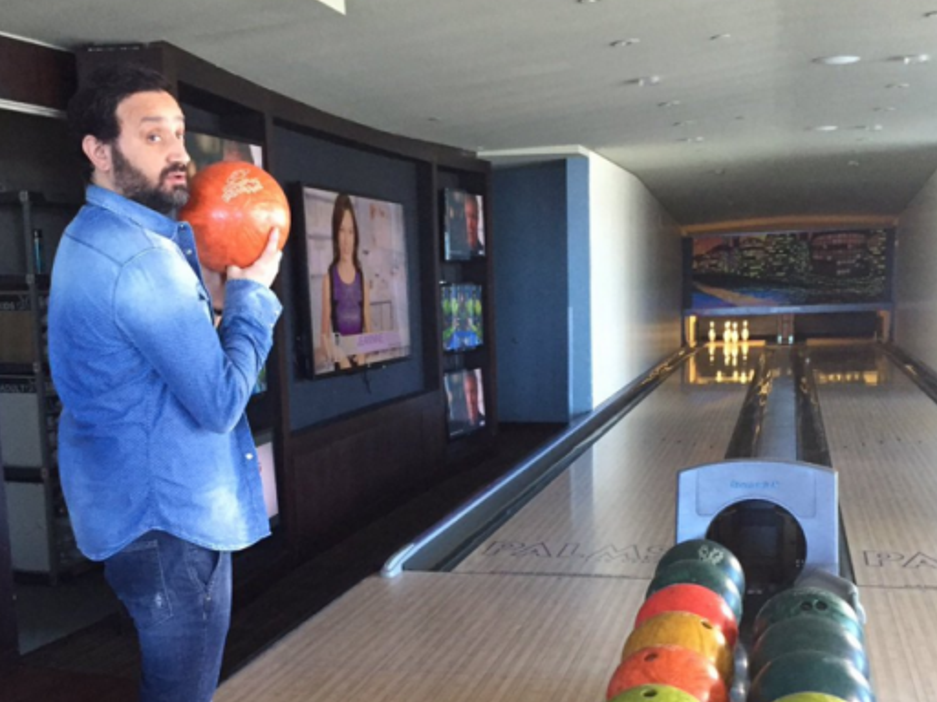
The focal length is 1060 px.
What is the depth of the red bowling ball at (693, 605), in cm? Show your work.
Endpoints: (640, 606), (738, 626)
True size ≈ 17.8 cm
Size in the image = √((738 - 640)² + (626 - 606)²) = 100 px
Depth = focal length × true size / size in the image = 1060 × 17.8 / 100 = 188.7 cm
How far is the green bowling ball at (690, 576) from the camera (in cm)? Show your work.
Endpoints: (653, 576), (742, 601)
True size ≈ 18.1 cm
Size in the image = √((742 - 653)² + (601 - 576)²) = 92 px
Depth = focal length × true size / size in the image = 1060 × 18.1 / 92 = 208.5 cm
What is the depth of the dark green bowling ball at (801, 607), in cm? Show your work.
Endpoints: (754, 623), (862, 623)
True size ≈ 19.2 cm
Size in the image = 862 - 754 = 108 px
Depth = focal length × true size / size in the image = 1060 × 19.2 / 108 = 188.4 cm
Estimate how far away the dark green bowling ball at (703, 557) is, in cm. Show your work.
Endpoints: (656, 564), (745, 582)
True size ≈ 18.7 cm
Size in the image = √((745 - 656)² + (582 - 564)²) = 91 px
Depth = focal length × true size / size in the image = 1060 × 18.7 / 91 = 217.8 cm
